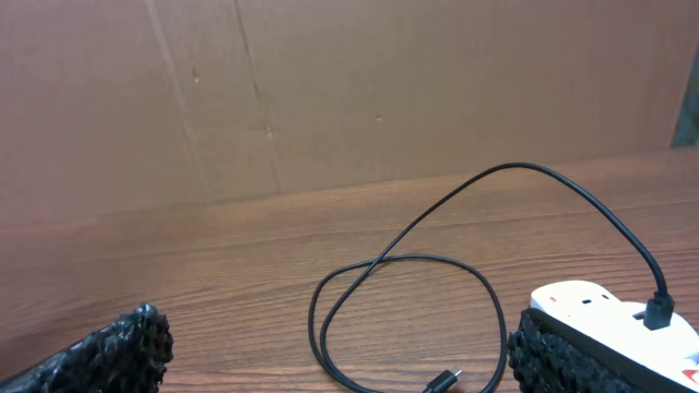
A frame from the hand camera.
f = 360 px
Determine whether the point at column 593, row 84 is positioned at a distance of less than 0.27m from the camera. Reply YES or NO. NO.
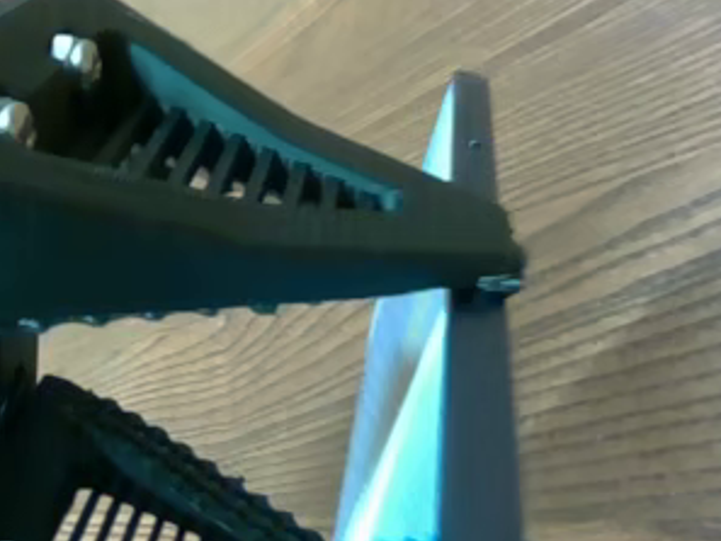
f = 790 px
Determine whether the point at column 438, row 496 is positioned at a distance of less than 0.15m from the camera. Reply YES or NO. YES.
